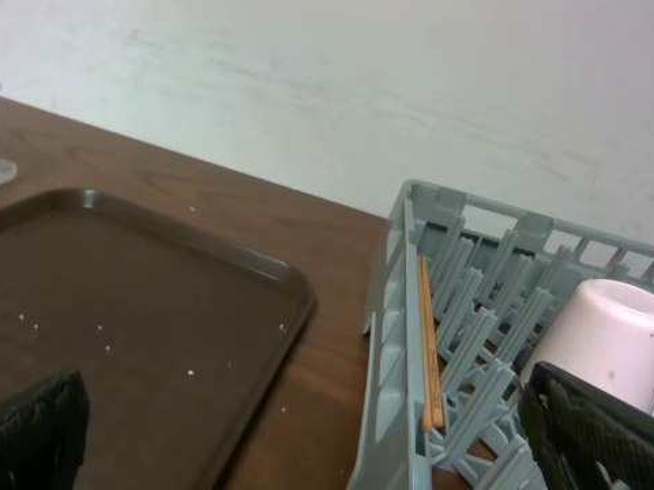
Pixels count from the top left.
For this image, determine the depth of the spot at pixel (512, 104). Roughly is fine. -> 0.53m
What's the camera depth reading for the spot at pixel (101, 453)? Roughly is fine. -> 0.24m
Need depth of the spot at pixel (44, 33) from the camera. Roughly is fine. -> 0.61m
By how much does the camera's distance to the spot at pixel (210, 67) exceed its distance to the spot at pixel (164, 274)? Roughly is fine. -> 0.19m
